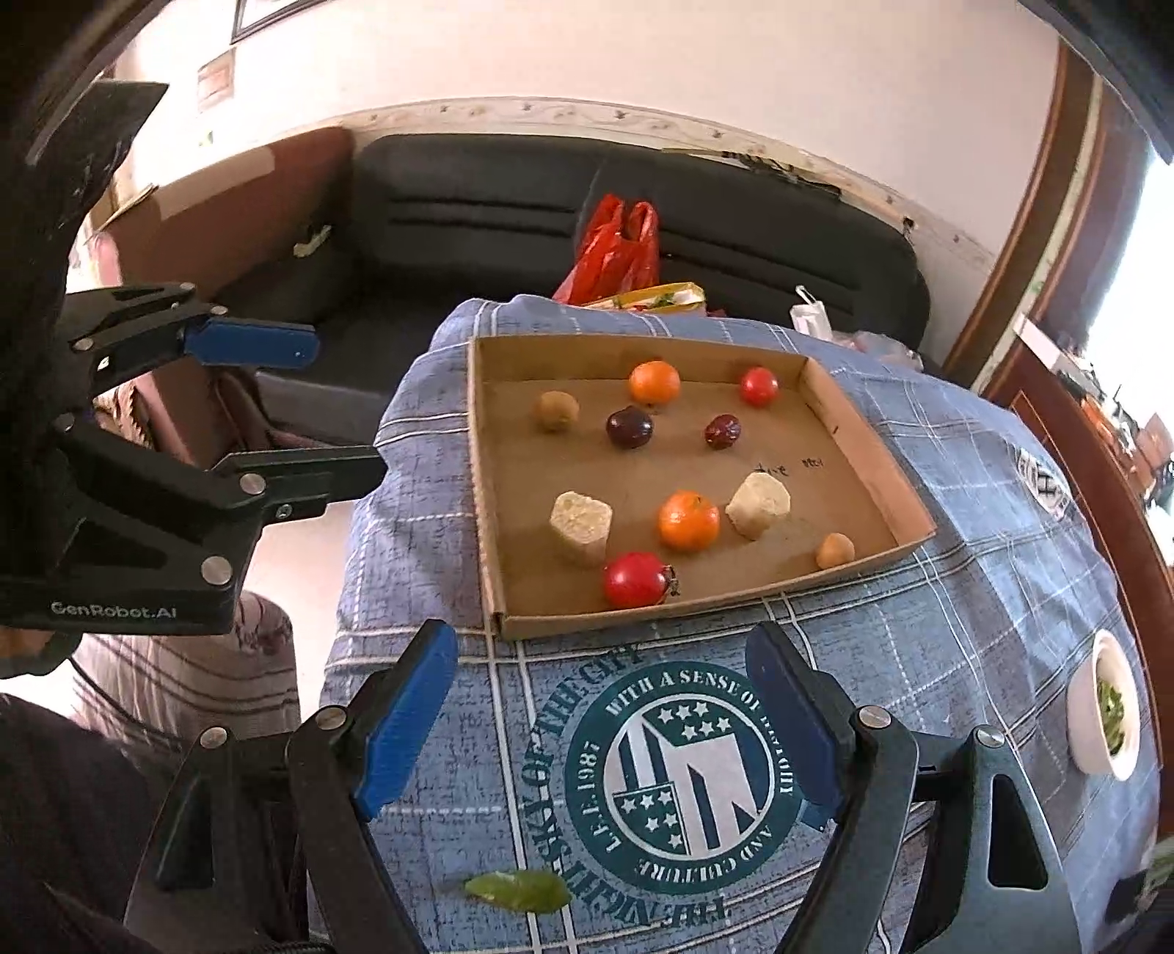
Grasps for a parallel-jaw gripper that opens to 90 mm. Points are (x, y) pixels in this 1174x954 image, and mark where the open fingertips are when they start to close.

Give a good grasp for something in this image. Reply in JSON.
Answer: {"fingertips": [[725, 384], [784, 405]]}

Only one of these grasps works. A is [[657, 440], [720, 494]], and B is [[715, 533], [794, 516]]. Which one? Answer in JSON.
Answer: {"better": "B", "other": "misses"}

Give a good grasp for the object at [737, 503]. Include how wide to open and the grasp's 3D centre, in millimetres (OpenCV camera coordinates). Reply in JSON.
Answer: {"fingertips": [[718, 491], [787, 542]], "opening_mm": 54, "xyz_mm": [95, 7, 270]}

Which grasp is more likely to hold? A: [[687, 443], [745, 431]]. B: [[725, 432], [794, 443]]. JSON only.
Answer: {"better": "A", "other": "finger_hits_object"}

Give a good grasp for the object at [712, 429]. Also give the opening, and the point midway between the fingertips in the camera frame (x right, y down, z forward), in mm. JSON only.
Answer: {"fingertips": [[691, 425], [746, 452]], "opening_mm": 44, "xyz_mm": [86, -47, 314]}

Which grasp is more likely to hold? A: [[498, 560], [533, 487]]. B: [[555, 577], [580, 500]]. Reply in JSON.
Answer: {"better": "B", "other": "misses"}

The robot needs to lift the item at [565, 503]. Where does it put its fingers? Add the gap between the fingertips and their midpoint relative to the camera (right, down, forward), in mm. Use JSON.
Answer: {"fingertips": [[529, 528], [624, 550]], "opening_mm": 52, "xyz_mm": [-12, 19, 242]}

